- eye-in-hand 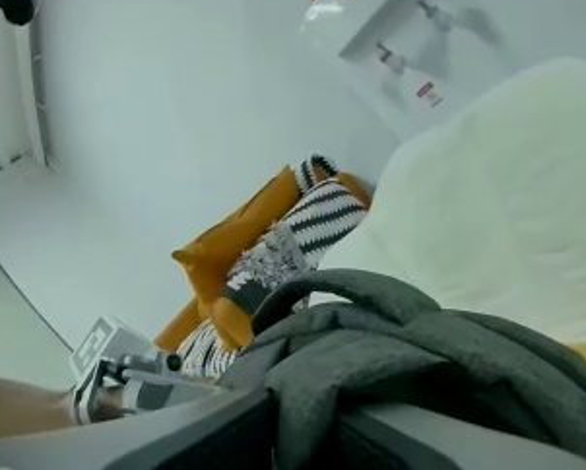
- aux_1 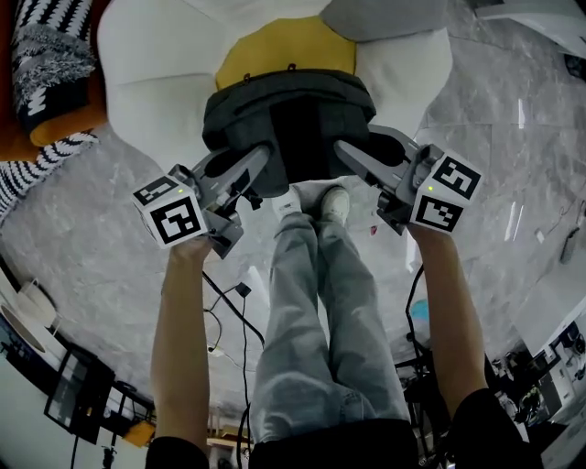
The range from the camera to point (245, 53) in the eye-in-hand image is 97cm.
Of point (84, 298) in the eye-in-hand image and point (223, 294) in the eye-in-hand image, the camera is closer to point (223, 294) in the eye-in-hand image.
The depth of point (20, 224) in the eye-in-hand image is 234cm.
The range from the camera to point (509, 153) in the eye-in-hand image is 33cm.
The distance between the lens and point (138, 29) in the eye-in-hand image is 112cm.
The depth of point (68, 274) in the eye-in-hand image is 243cm.
